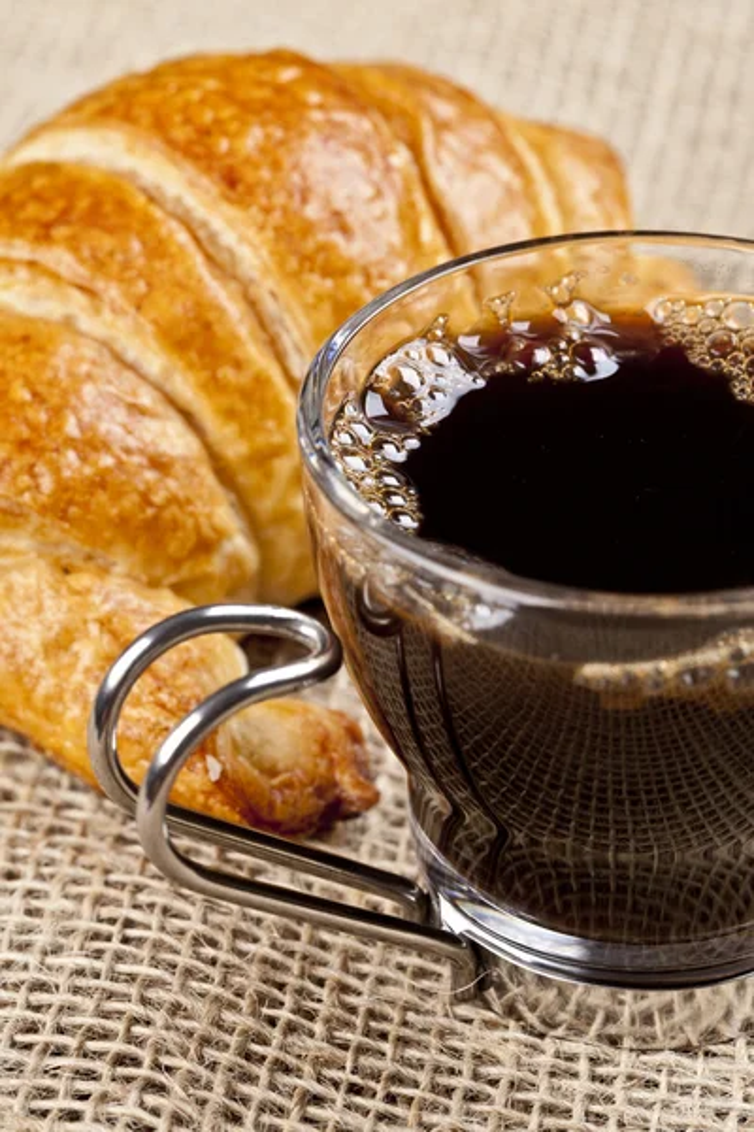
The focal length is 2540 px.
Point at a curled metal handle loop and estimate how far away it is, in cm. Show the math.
Position in the image: (229, 832)
Edge pixels: (134, 644), (458, 995)
Size in pixels = sqrt((458 - 134)^2 + (995 - 644)^2) = 478 px
Physical size ≈ 4.8 cm
Depth = focal length * physical size / size in pixels = 2540 * 4.8 / 478 = 25.5 cm
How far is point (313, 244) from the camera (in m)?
0.327
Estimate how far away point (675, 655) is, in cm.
23.3
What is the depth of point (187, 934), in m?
0.281
